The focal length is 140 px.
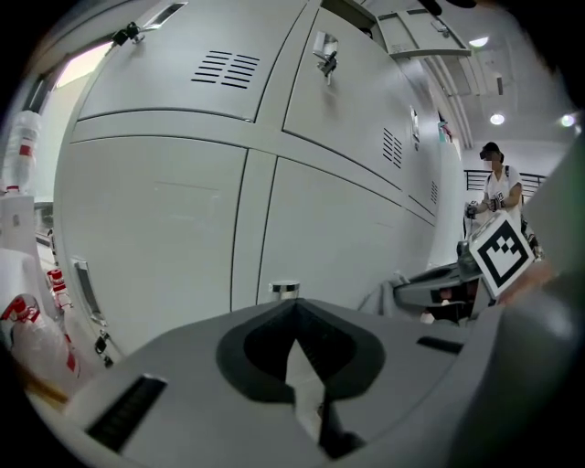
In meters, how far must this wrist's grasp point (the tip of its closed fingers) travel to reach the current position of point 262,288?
0.07

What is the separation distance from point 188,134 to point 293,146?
0.11 m

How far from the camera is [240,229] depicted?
0.444ft

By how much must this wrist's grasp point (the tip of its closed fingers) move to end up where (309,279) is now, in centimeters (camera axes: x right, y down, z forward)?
(1.4, 0.8, 6.9)

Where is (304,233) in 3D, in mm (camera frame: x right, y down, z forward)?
(14, 0, 164)

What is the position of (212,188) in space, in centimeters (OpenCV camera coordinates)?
(-7.7, -4.3, 11.8)

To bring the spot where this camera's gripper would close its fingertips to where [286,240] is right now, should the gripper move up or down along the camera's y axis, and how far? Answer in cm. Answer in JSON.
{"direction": "up", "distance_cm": 4.5}

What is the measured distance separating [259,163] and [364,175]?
0.15 m

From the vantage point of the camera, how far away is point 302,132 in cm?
13.9

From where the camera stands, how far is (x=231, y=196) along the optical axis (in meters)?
0.13

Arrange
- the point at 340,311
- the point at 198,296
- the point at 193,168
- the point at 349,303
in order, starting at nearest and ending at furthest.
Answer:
the point at 340,311
the point at 193,168
the point at 198,296
the point at 349,303

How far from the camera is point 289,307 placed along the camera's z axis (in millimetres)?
94

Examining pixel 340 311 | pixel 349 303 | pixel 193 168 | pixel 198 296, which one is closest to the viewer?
pixel 340 311

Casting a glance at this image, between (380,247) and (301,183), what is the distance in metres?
0.19

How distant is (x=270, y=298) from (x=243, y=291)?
0.04 metres

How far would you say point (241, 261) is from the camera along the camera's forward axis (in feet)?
0.46

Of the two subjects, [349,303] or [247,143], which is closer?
[247,143]

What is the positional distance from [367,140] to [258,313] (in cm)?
26.3

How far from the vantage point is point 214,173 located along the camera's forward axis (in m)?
0.12

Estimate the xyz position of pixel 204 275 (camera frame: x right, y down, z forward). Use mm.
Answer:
(-94, 45, 128)

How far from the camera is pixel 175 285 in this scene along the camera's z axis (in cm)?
11.7

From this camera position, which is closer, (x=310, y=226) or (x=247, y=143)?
(x=247, y=143)

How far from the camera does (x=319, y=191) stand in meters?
0.16

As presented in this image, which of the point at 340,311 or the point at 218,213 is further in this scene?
the point at 218,213

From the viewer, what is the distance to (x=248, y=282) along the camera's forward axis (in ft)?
0.49

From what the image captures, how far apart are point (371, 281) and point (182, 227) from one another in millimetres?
306

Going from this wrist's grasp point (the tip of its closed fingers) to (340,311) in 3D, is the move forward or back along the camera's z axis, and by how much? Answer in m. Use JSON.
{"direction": "back", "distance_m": 0.027}
